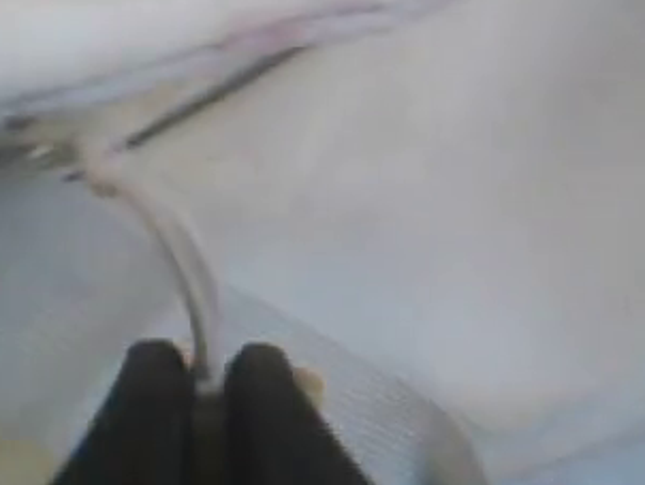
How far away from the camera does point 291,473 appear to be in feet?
0.300

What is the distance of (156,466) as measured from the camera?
92mm

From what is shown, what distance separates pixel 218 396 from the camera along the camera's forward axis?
0.353 feet

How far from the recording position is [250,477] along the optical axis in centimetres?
9.4

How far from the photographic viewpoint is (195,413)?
0.342 ft

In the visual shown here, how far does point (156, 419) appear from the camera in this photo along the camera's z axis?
0.100 meters
